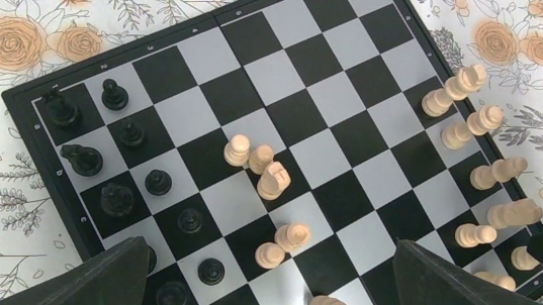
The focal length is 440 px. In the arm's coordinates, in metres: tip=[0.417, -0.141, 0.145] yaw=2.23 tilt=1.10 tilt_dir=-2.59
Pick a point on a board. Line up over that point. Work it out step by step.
Board: pixel (325, 155)
Where the gripper would land: (237, 266)
Error right in the picture: about 0.057 m
Error up in the picture: about 0.074 m
Picture right, in the arm's axes = (cos(yaw), sin(yaw)) = (cos(2.23), sin(2.23)) = (-0.612, 0.790)
Picture up, in the arm's axes = (-sin(yaw), cos(yaw)) = (-0.790, -0.612)
Move = error right * picture right + error up * picture up = 0.057 * (-0.612, 0.790) + 0.074 * (-0.790, -0.612) = (-0.093, 0.000) m
Goal = tip + move = (0.417, -0.141) + (-0.093, 0.000) = (0.324, -0.141) m
Length of the move = sqrt((-0.093)^2 + 0.000^2) = 0.093 m
Lined up to begin with (within 0.02 m)? 0.093 >= 0.02, so no
